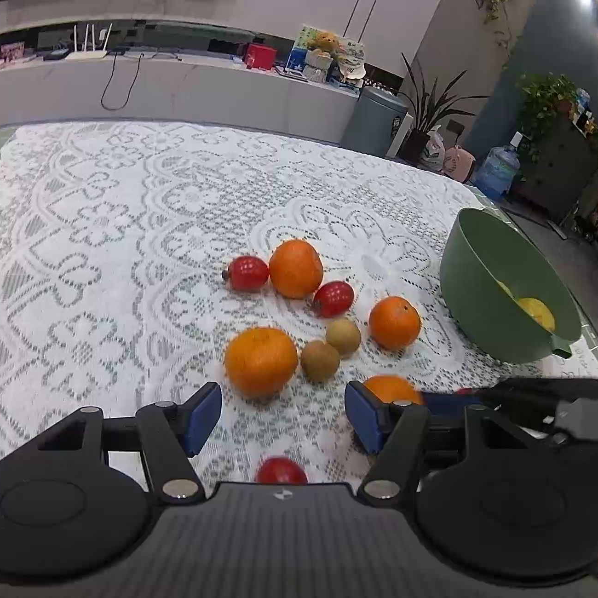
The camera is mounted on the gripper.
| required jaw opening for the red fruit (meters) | 0.03 |
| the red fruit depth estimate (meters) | 0.26 |
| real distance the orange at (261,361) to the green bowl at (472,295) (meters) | 0.21 |
